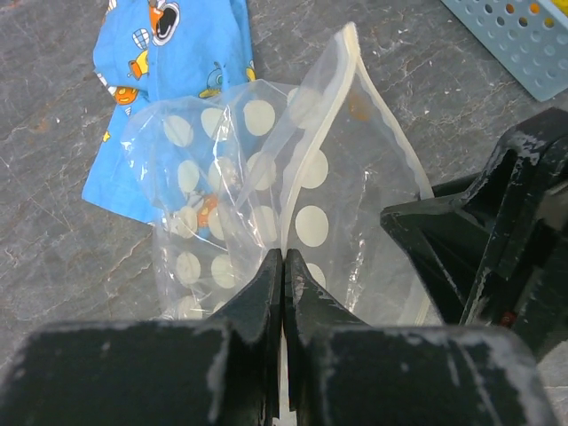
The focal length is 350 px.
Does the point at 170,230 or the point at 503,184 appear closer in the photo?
the point at 503,184

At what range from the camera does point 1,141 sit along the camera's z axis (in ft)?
1.212

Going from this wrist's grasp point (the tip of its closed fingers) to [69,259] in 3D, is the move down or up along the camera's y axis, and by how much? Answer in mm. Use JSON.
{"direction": "down", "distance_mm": 28}

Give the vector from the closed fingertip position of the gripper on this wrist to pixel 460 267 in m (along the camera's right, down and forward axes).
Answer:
(0.078, 0.005, 0.003)

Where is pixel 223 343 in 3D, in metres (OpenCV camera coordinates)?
(-0.006, 0.013, 0.033)

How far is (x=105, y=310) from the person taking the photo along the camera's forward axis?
13.27 inches

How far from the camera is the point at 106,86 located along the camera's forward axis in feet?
1.175

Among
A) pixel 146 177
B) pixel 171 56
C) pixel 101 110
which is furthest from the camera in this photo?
pixel 101 110

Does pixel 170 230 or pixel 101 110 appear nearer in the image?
pixel 170 230

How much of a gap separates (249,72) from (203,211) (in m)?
0.142

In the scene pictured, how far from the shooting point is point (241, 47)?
0.299m

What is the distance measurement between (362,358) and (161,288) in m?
0.333

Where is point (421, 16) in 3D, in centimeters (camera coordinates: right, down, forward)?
(12.7, -18.9, 33.0)

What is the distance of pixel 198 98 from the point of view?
0.310 meters

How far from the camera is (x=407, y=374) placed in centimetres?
3.1

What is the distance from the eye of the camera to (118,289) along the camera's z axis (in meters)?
0.338

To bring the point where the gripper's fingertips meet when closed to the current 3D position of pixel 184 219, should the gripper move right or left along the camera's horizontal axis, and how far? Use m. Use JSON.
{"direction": "left", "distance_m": 0.096}

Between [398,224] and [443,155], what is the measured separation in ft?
0.549

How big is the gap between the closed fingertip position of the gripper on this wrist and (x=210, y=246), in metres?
0.182

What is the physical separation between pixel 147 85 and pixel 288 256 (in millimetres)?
275

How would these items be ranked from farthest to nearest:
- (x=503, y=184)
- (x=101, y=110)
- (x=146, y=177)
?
(x=101, y=110), (x=146, y=177), (x=503, y=184)

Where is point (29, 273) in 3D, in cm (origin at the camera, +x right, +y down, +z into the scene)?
(-26.6, 6.3, 35.0)

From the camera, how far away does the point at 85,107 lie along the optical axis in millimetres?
362

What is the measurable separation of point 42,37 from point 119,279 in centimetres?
28.1

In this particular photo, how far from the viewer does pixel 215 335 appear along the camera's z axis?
0.109 ft

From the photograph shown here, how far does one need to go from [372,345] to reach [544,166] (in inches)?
3.28

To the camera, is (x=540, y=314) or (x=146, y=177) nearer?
(x=540, y=314)
